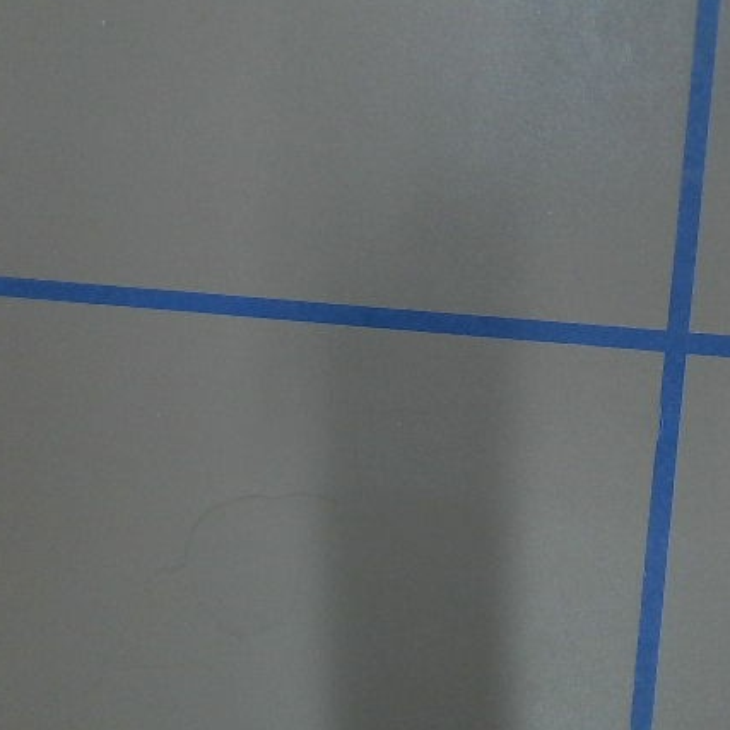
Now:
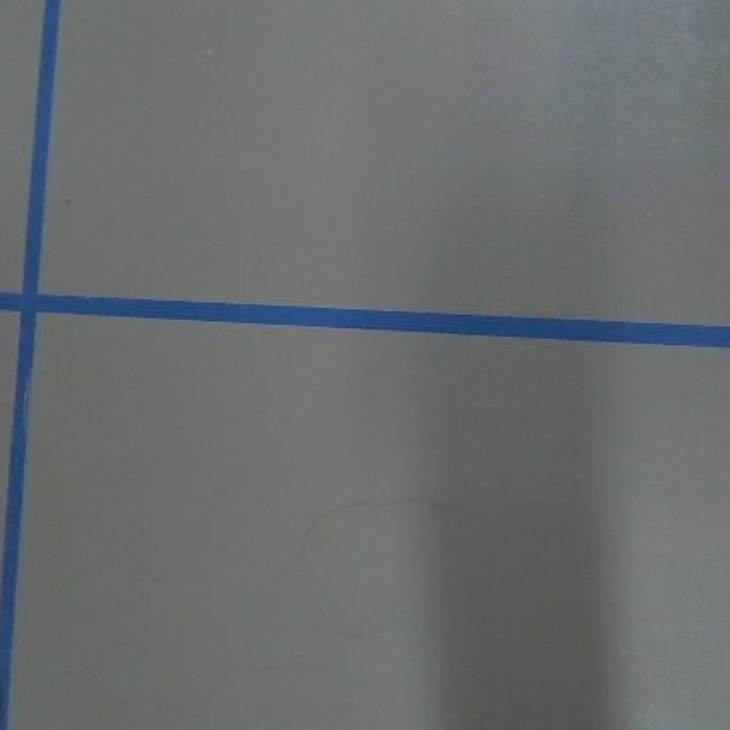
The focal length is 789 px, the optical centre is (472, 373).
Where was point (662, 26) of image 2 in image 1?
[568, 24]
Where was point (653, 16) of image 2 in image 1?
[560, 14]
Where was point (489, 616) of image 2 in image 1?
[380, 612]
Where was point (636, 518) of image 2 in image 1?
[529, 516]
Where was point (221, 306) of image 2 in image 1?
[108, 289]
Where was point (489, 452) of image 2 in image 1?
[384, 446]
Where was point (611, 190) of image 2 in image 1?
[513, 186]
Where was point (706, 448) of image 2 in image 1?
[599, 447]
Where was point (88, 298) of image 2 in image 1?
out of view
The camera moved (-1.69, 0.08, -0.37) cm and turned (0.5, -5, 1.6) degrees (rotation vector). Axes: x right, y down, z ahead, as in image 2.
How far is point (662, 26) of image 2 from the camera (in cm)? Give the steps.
In image 1: (568, 24)
Lens distortion: small
Without the rotation = (568, 24) rotated by (-0.5, 5, -1.6) degrees = (628, 24)
Parallax in x = 628 - 662 = -34 px
Pixels from centre = 628 - 472 = 156 px
Depth = (focal length × move right - pixels from centre × move ahead) / parallax = (789 × (-1.69) - 156 × (-0.37)) / (-34) = (-1333.41 - (-57.72)) / (-34) = -1275.69 / (-34) = 37.5 cm
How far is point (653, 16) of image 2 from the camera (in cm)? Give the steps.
In image 1: (560, 14)
Lens distortion: small
Without the rotation = (560, 14) rotated by (-0.5, 5, -1.6) degrees = (620, 14)
Parallax in x = 620 - 653 = -33 px
Pixels from centre = 620 - 472 = 148 px
Depth = (focal length × move right - pixels from centre × move ahead) / parallax = (789 × (-1.69) - 148 × (-0.37)) / (-33) = (-1333.41 - (-54.76)) / (-33) = -1278.65 / (-33) = 38.7 cm
